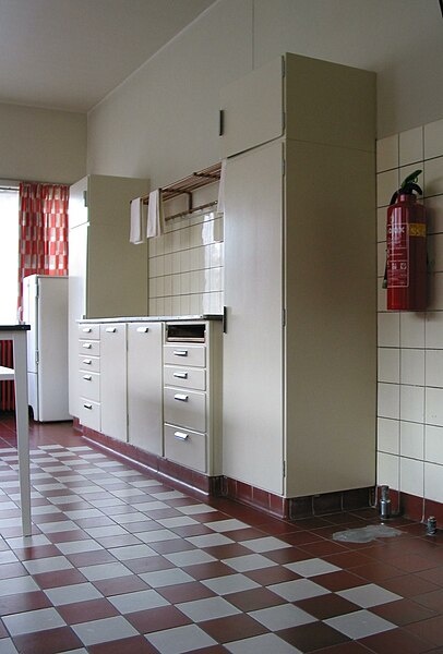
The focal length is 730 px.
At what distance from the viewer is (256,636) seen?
2.12 meters

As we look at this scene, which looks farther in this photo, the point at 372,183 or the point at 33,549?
the point at 372,183

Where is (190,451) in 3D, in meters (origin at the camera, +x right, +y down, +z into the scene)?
(-0.17, 0.69, 4.00)

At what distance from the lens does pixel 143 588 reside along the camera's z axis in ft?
8.23

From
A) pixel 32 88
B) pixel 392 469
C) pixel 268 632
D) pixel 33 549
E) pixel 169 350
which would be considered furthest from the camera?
pixel 32 88

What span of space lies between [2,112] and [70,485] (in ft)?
14.9

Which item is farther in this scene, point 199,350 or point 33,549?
point 199,350

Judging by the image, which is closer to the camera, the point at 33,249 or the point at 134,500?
the point at 134,500

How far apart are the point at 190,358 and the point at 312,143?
52.3 inches

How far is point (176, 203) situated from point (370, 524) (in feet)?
10.4

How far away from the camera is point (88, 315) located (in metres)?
5.96

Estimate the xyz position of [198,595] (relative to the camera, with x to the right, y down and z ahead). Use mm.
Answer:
(-78, 897, 2434)

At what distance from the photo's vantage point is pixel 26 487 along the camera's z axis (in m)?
3.17

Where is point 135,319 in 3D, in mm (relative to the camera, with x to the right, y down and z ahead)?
(-553, -46, 4715)

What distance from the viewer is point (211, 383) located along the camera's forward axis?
385cm

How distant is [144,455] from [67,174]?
12.8ft

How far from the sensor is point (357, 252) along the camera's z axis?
3576mm

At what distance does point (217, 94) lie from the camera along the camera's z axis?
5.06 meters

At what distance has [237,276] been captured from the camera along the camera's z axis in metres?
3.76

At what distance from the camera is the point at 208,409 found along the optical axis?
385 centimetres

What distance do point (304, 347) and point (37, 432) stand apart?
335 cm

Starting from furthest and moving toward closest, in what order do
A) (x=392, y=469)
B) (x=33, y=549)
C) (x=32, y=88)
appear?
1. (x=32, y=88)
2. (x=392, y=469)
3. (x=33, y=549)

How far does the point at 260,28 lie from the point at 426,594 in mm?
3503
